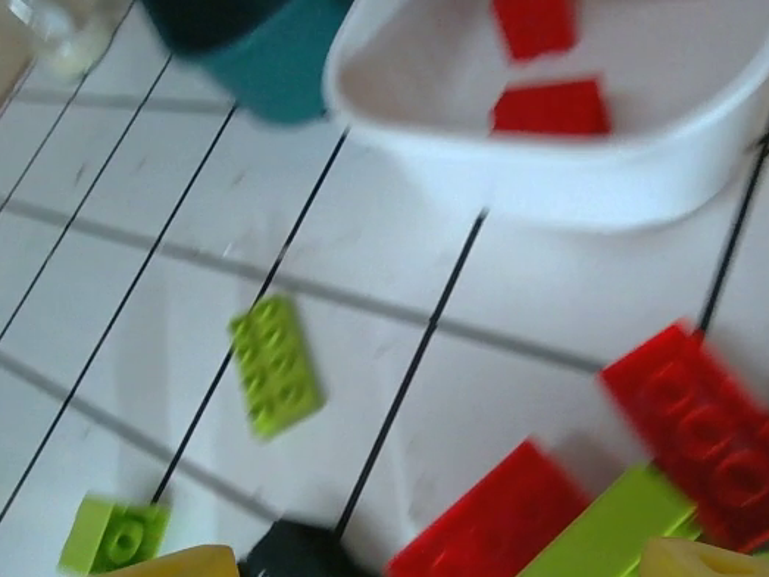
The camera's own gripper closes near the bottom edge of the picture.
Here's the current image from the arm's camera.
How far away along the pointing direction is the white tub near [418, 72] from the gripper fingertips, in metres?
0.229m
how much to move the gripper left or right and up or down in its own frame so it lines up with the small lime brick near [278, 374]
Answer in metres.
left: 0.065m; down: 0.046m
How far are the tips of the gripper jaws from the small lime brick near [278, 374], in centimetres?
17.3cm
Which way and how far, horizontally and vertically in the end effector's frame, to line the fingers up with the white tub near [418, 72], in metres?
left: 0.005m; up: 0.072m
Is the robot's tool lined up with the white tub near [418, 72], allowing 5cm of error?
no
